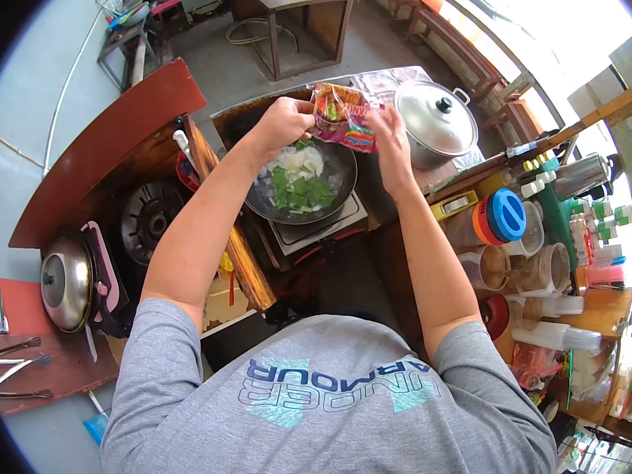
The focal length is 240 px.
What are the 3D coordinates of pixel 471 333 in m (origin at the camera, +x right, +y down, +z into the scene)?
(0.211, 0.132, 0.264)

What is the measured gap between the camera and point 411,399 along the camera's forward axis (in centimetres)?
18.8

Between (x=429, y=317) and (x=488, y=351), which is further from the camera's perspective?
(x=429, y=317)

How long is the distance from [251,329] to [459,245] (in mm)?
911

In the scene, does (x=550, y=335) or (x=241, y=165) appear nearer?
(x=241, y=165)

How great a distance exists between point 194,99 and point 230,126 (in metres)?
0.147

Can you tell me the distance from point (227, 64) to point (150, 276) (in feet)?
7.304

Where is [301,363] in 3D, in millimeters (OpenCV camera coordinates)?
(-20, 159, 278)

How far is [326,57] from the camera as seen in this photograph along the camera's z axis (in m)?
1.804

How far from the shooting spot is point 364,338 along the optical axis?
35.7cm

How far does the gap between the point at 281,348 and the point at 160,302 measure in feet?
0.556

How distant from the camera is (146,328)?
215 millimetres

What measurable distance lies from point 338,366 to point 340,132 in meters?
0.338

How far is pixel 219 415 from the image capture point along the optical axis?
6.77 inches

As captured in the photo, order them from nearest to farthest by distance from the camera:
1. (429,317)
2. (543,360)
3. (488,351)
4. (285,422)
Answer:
(285,422) < (488,351) < (429,317) < (543,360)

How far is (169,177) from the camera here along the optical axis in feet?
2.103

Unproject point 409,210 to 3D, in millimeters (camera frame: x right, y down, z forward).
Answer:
(142, -41, 350)

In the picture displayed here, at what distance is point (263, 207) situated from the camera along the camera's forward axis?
629mm

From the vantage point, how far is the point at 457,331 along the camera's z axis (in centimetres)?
28.1

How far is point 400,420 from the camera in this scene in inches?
6.54

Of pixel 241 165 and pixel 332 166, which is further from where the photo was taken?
pixel 332 166

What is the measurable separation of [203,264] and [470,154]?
1049mm

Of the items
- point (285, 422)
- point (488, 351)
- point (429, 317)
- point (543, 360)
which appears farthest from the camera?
point (543, 360)
